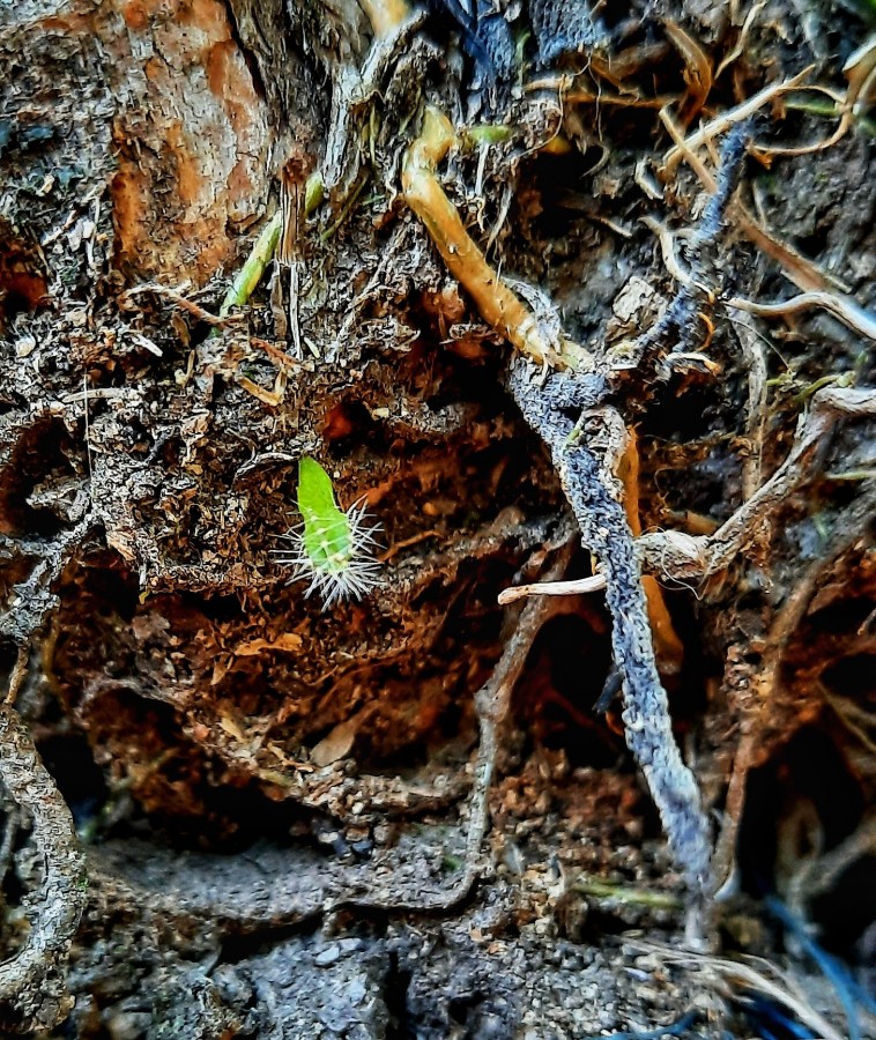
**Question:** How long is the white spiky insect @ 331,541 in actual size?
A. 100 millimeters B. 46 millimeters C. 22 millimeters
**Answer:** C. 22 millimeters

**Question:** How wide is the dry grass blade @ 732,119 from the gripper's point of view? Roughly is fine.
**Answer:** 2 millimeters.

**Question:** Estimate the camera's range to the thick grey root @ 624,625.
A. 72 millimeters B. 138 millimeters C. 263 millimeters
**Answer:** B. 138 millimeters

**Question:** I want to know how far the white spiky insect @ 331,541 is from the camera.
A. 160 millimeters B. 81 millimeters
**Answer:** A. 160 millimeters

